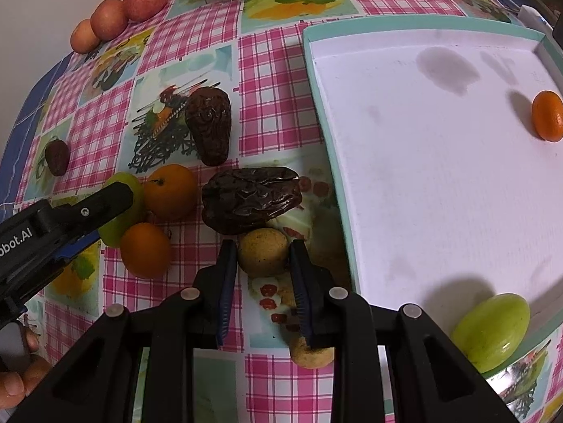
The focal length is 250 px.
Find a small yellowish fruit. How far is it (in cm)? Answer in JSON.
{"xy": [263, 251], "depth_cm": 11.5}
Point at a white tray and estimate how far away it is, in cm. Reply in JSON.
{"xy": [423, 164], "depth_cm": 12.3}
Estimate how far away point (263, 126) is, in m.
0.17
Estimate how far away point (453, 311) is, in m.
0.09
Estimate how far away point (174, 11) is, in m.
0.29
